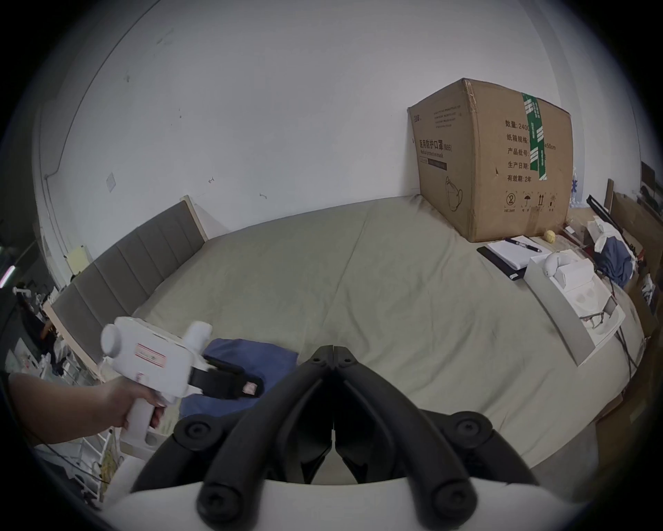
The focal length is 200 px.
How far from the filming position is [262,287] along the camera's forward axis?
0.57m

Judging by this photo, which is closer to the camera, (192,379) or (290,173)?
(192,379)

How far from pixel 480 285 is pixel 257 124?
1241 mm

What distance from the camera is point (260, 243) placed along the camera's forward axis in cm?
89.0

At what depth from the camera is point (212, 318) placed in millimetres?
495

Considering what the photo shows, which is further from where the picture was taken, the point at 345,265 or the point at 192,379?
the point at 345,265

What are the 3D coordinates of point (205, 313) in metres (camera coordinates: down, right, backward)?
(0.148, -0.387, -0.517)

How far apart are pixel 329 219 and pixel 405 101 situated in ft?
2.55

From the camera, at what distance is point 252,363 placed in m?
0.32

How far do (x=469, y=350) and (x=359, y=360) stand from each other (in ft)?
0.65

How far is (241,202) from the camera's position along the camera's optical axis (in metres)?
1.15

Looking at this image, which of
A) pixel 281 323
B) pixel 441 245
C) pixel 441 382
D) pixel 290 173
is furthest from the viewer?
pixel 290 173

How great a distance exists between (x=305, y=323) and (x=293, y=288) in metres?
0.14

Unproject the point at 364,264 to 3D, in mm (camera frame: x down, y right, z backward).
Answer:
(-3, 93, -547)

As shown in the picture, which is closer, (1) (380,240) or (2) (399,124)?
(1) (380,240)

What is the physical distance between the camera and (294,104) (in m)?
0.80

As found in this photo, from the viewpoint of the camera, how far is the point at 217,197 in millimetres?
1133

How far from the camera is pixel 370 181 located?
1.02 m

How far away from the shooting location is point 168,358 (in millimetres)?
164

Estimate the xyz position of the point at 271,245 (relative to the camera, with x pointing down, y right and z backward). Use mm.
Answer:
(-86, -256, -821)

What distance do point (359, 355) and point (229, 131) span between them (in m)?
1.29

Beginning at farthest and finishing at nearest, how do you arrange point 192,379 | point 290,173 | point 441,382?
point 290,173
point 441,382
point 192,379

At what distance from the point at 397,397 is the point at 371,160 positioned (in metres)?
1.11
